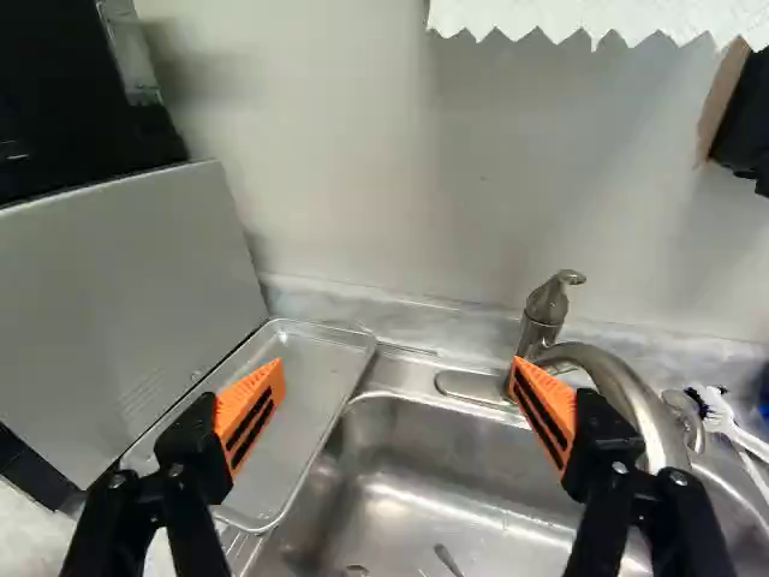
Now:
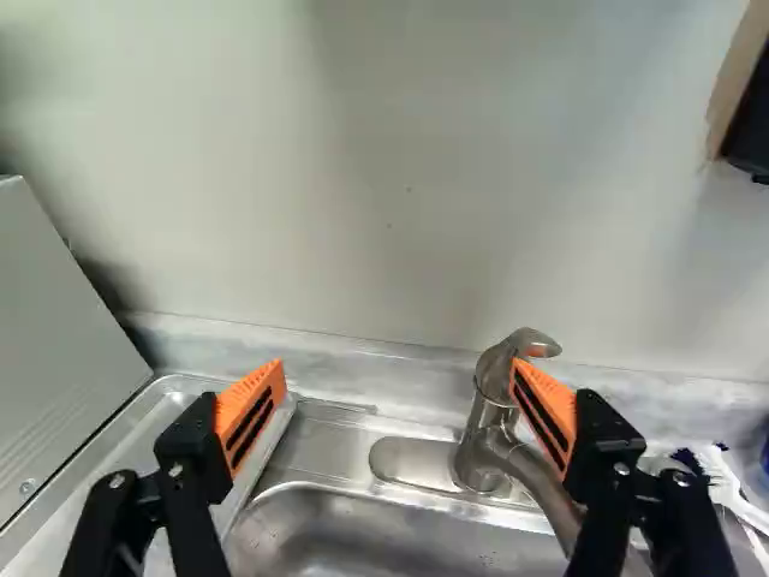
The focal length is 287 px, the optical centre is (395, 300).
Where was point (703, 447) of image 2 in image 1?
[705, 387]
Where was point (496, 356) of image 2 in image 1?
[544, 289]
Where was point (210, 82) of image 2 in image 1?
[355, 104]
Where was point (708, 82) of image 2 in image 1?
[697, 108]
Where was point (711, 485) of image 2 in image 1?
[710, 418]
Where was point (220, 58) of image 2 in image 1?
[365, 89]
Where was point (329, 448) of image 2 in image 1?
[403, 374]
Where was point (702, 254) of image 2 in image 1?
[699, 230]
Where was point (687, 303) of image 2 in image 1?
[691, 270]
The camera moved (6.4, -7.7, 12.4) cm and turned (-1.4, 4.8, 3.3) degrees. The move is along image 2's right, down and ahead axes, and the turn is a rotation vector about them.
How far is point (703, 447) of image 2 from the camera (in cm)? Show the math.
In image 1: (705, 387)
Lens distortion: too large to triangulate
Estimated depth ≈ 31.4 cm
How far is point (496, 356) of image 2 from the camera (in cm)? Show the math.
In image 1: (544, 289)
Lens distortion: small
With the camera's turn undone = (544, 289) rotated by (1.4, -4.8, -3.3) degrees = (514, 275)
Shift in y = 275 − 356 = -81 px
Pixels from centre = 275 − 300 = -25 px
Depth = (focal length × move down − pixels from centre × move ahead) ÷ shift = (287 × (-7.7) − (-25) × 12.4) ÷ (-81) = (-2209.9 − (-310)) ÷ (-81) = -1899.9 ÷ (-81) = 23.5 cm
